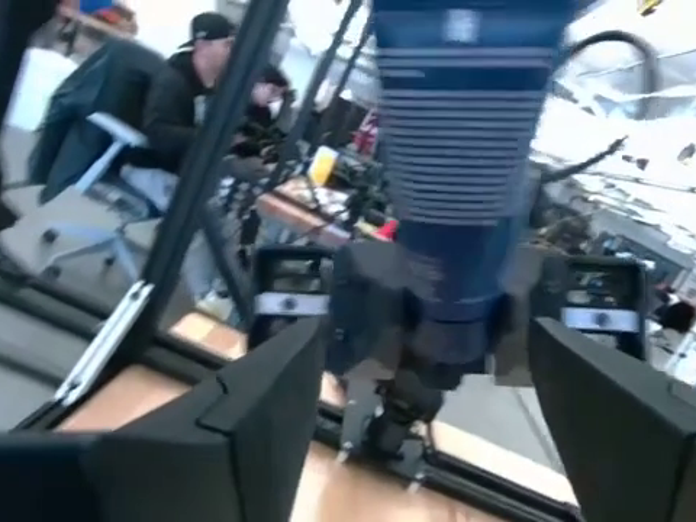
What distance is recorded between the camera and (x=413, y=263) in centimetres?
13.2

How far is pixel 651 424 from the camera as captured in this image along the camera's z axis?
0.062 meters

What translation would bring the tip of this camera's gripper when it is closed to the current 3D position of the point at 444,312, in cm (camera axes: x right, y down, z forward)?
(0.8, -0.3, 2.7)

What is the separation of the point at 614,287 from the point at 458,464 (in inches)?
22.25

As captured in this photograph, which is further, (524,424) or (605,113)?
(605,113)

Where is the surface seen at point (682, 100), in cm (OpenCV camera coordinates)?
(299.7, -143.9, 394.8)

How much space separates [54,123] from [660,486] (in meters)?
2.519

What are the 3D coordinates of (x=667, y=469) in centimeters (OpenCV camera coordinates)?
(4.3, 2.8, 5.9)

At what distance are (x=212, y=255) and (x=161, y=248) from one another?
0.059 m

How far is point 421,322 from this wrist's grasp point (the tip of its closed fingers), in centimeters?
3.3

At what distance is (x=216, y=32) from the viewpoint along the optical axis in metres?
2.193

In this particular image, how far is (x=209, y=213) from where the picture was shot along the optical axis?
58.2 cm

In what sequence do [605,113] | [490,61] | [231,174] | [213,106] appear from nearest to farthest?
[490,61] → [213,106] → [231,174] → [605,113]

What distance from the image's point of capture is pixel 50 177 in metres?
2.239

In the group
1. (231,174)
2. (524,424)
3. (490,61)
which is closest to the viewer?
(490,61)

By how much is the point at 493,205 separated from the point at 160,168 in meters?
2.308

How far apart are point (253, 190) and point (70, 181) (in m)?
0.942

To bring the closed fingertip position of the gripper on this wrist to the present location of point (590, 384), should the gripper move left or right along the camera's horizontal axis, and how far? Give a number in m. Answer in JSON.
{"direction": "right", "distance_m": 0.022}

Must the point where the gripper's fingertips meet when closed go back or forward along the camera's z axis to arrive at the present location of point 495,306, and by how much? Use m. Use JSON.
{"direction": "forward", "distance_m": 0.030}

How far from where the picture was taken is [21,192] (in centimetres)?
291.6

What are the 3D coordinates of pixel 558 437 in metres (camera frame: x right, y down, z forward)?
(0.041, 0.035, 0.089)

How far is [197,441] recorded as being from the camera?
0.187 feet

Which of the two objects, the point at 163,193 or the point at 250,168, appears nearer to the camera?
the point at 250,168

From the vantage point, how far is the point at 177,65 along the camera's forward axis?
215.8 cm

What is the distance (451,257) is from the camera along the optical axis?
0.411 ft

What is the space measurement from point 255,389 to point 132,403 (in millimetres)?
567

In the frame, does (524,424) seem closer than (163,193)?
No
